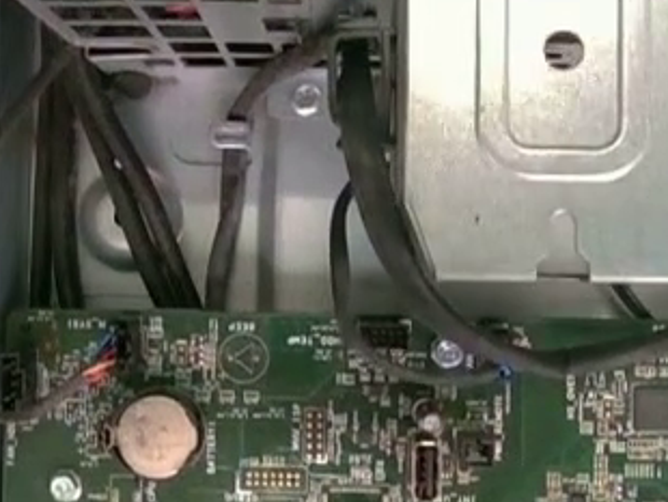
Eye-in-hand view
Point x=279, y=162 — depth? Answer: About 22.8 centimetres.
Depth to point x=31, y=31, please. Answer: About 21.7 centimetres.
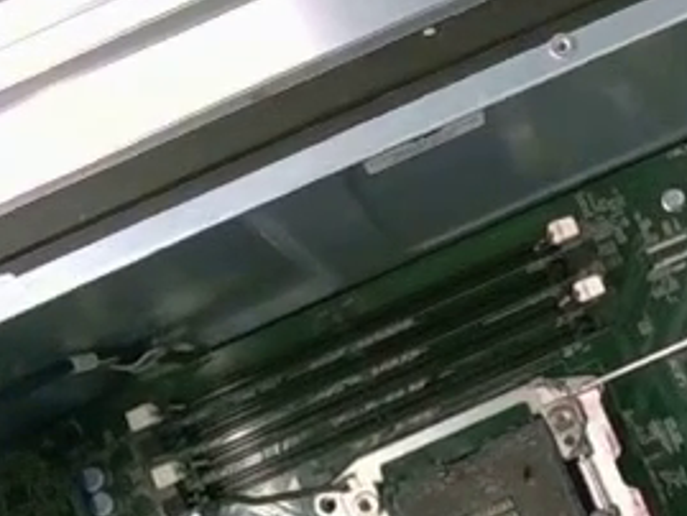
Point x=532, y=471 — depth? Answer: About 32.0 centimetres.
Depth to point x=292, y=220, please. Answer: About 25.5 centimetres.
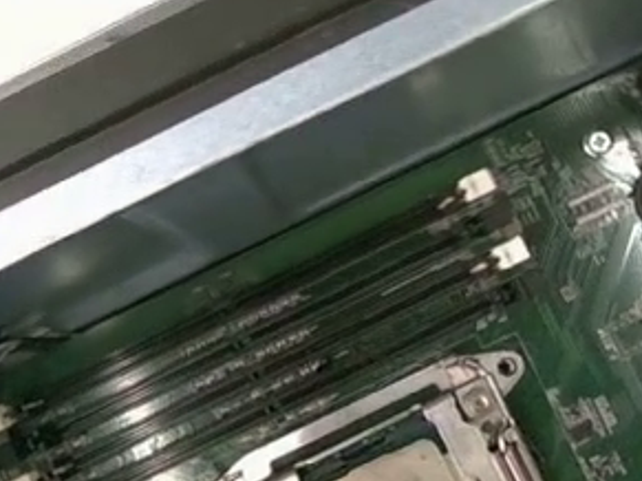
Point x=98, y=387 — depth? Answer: About 25.1 centimetres.
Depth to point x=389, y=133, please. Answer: About 20.1 centimetres.
